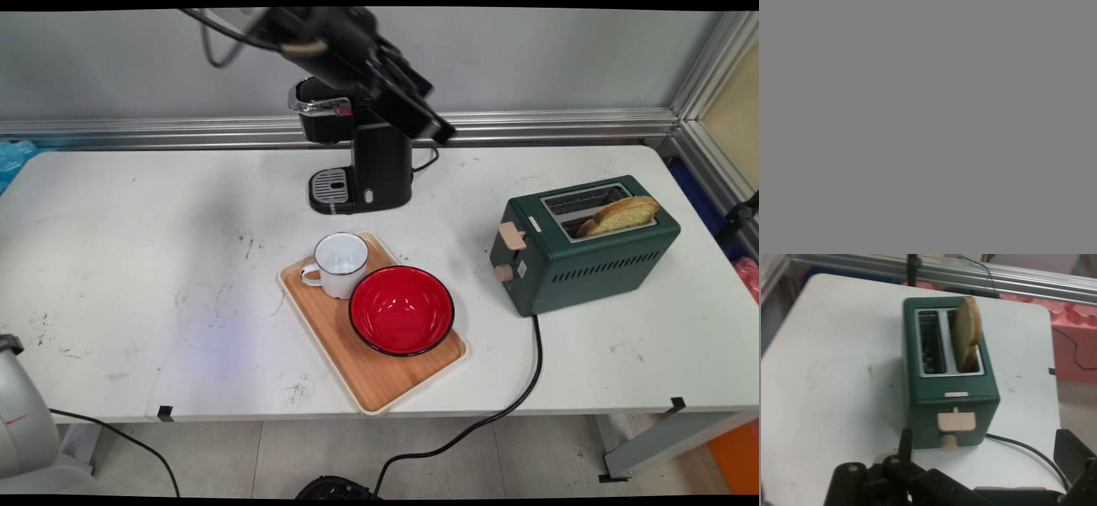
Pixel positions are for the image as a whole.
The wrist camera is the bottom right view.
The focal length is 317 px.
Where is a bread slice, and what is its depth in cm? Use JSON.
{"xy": [965, 325], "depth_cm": 45.7}
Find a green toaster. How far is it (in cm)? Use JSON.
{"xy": [950, 386], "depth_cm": 44.3}
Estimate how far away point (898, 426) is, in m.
0.573
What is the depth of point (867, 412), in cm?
58.5
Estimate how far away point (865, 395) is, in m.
0.606
